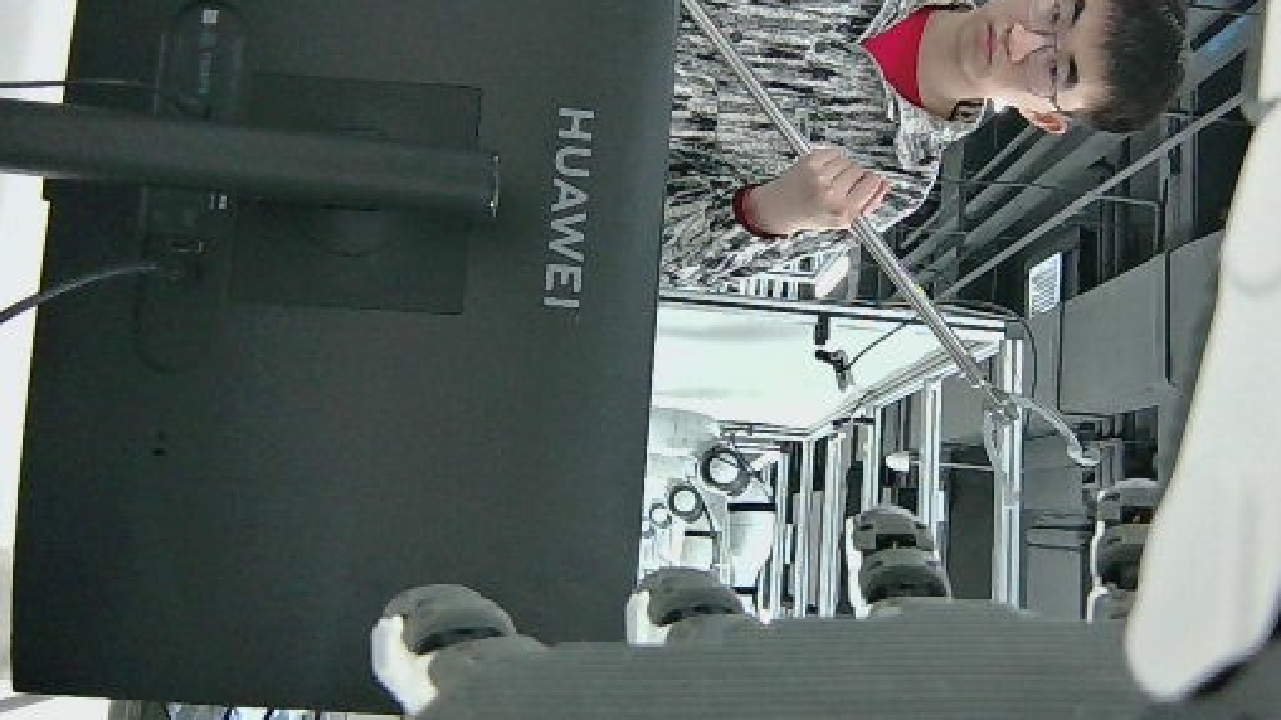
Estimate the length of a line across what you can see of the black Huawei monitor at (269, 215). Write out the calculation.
Real size ≈ 31.3 cm
Endpoints: (52, 199), (657, 244)
Apparent size = √((657 − 52)² + (244 − 199)²) = 607 px
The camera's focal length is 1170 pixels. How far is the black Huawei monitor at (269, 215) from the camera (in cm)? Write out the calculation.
Depth = focal length × real size / apparent size = 1170 × 31.3 / 607 = 60.3 cm
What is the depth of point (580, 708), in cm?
10.1
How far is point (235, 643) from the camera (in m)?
0.59
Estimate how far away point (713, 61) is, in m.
1.46
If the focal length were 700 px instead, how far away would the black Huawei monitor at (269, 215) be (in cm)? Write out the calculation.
Depth = focal length × real size / apparent size = 700 × 31.3 / 607 = 36.1 cm
